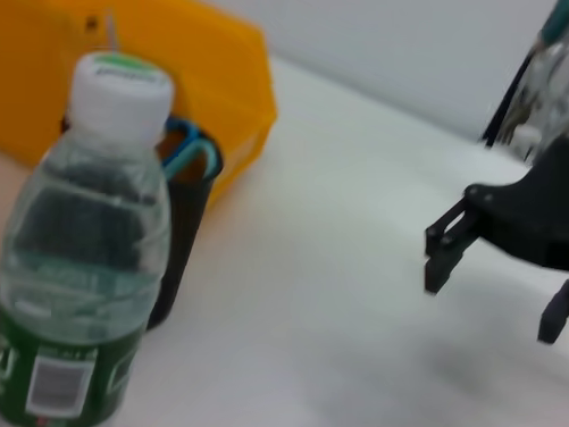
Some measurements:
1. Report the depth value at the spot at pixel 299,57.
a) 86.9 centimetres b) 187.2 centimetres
a) 86.9 centimetres
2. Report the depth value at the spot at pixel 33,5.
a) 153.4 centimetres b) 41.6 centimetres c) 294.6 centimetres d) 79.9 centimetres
b) 41.6 centimetres
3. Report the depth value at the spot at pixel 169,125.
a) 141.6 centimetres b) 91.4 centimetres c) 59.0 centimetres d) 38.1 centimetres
d) 38.1 centimetres
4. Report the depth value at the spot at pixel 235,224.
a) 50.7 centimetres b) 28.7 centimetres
a) 50.7 centimetres
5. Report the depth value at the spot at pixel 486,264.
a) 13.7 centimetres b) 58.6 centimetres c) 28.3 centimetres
b) 58.6 centimetres
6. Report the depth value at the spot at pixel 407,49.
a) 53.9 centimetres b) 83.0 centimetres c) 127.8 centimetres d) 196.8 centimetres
b) 83.0 centimetres
